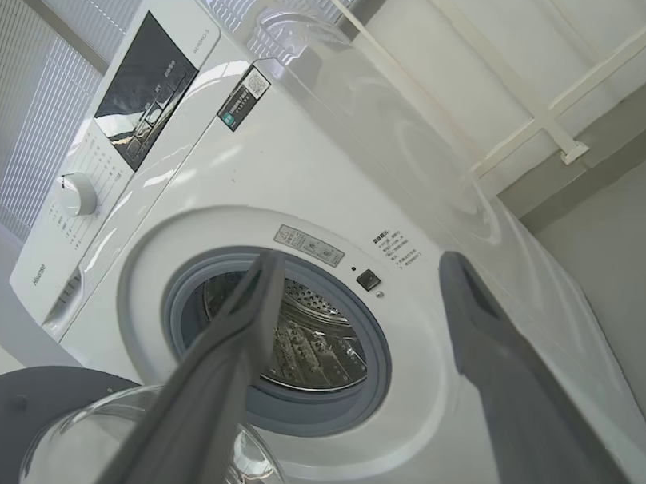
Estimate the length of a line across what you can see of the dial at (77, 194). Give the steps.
Real size ≈ 5.1 cm
Edges: (73, 172), (81, 215)
Apparent size = sqrt((81 - 73)^2 + (215 - 172)^2) = 44 px
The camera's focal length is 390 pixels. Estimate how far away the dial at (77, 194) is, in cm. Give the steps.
Depth = focal length * real size / apparent size = 390 * 5.1 / 44 = 45.2 cm
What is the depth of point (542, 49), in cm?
103.4
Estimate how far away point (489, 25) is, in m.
1.04
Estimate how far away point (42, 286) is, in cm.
56.2
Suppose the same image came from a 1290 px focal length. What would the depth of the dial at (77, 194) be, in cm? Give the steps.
Depth = focal length * real size / apparent size = 1290 * 5.1 / 44 = 149.5 cm
